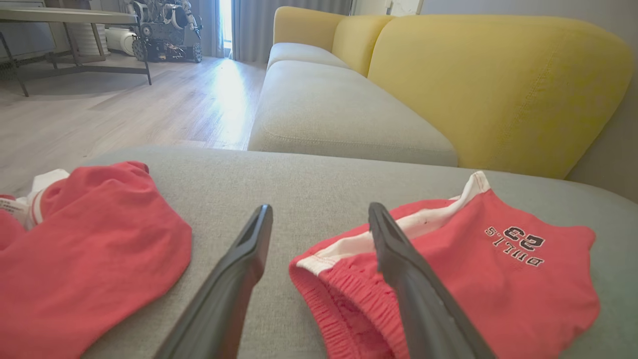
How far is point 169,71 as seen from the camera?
2297mm

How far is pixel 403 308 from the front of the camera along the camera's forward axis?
0.073 metres

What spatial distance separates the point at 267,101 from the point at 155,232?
0.632m

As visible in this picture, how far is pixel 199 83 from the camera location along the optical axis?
208.1 cm

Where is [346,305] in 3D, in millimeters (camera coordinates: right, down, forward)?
(18, 75, 157)

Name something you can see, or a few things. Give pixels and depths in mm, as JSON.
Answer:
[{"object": "shorts", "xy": [499, 269], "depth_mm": 211}]

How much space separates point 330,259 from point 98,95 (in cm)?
208.9

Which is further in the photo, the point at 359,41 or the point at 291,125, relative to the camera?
the point at 359,41

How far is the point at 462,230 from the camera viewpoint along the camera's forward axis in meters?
0.231

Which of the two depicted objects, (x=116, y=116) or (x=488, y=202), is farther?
(x=116, y=116)

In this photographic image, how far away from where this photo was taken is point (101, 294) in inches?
5.85

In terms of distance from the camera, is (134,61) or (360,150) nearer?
(360,150)

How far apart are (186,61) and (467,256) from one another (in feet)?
11.259

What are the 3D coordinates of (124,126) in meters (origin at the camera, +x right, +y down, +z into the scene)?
(-1.000, -0.326, 1.218)

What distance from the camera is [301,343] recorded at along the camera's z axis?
0.546 ft

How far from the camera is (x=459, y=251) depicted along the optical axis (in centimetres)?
21.4

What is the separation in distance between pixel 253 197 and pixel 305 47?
2311 mm

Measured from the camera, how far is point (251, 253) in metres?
0.079
